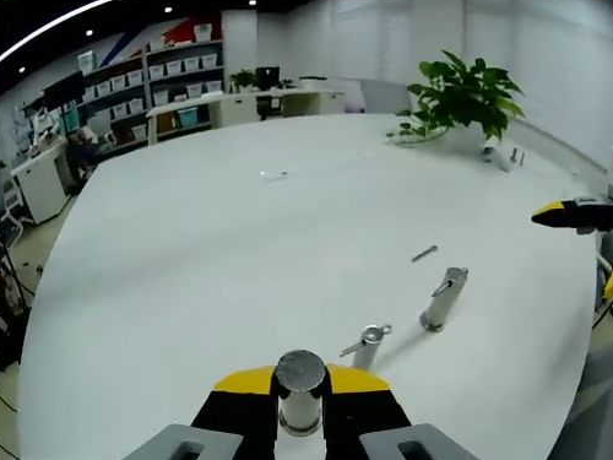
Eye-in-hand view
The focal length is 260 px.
Tell me how far into the scene the spot at 131,71 sits, measured from the camera. No need to be exact. 3.29 meters
Is the spot at 475,139 nearer the camera than the spot at 374,77, or is it the reverse? The spot at 475,139
Determine whether the spot at 172,118 is positioned farther from the camera than the spot at 472,320. Answer yes or no. Yes
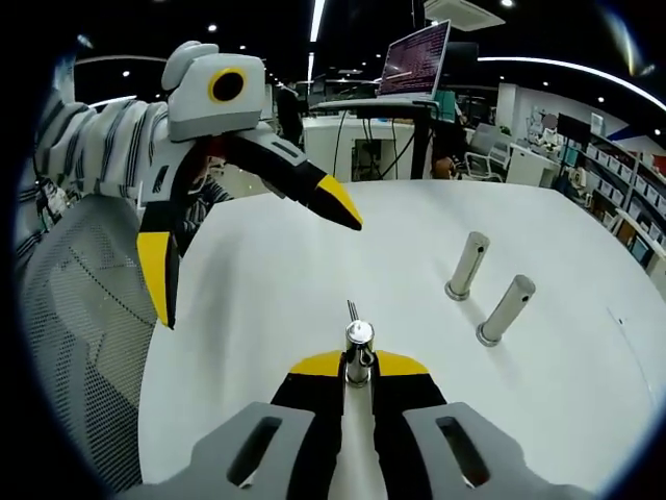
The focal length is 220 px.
Tell me how far into the scene the spot at 334,86 sits, measured from the camera. No need to be exact. 4.07 meters
Is the spot at 351,133 nearer the camera than the spot at 502,122, or is it the reverse? The spot at 351,133
Determine whether the spot at 496,253 is positioned farther from the camera than the spot at 215,209. Answer yes or no. No
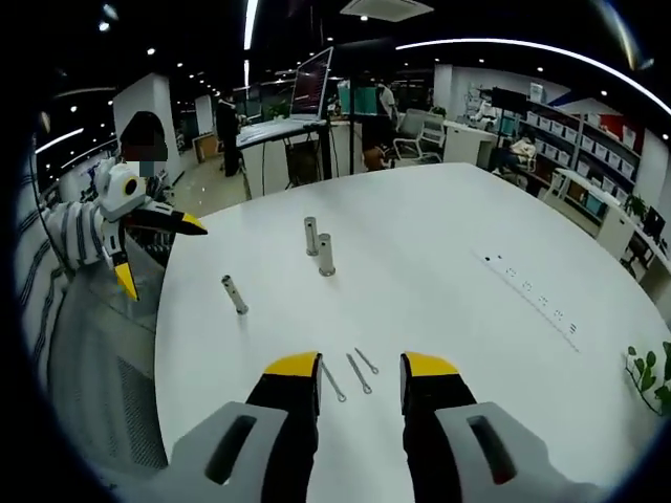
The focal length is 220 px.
Tell me how far into the scene the spot at 247,346 sits, measured from the camera. No need to be exact. 0.24 meters
Is the spot at 216,377 nearer the camera than the spot at 484,262, or is it the reverse? The spot at 216,377
Determine whether the spot at 387,249 is positioned farther from the camera than the spot at 469,87. Answer yes or no. No
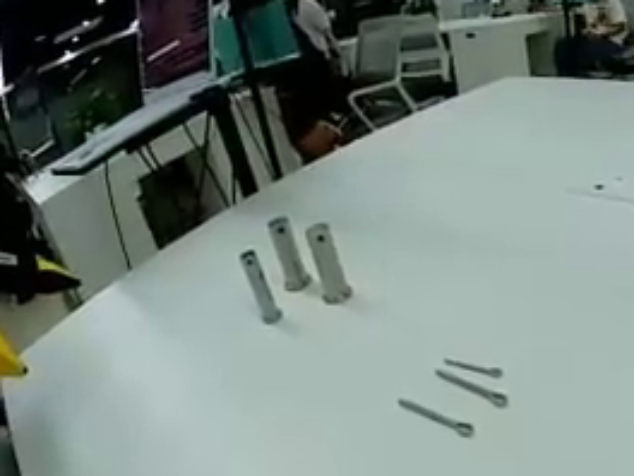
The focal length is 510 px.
Tell me how far into the scene the spot at 565,277 sits, measured from the camera. No need to be exact. 0.35 meters
Is the spot at 274,318 nearer the camera than the spot at 58,111, or is it the reverse? The spot at 274,318
Determine whether the spot at 30,436 is positioned farther from the camera than the spot at 428,119. Answer yes or no. No
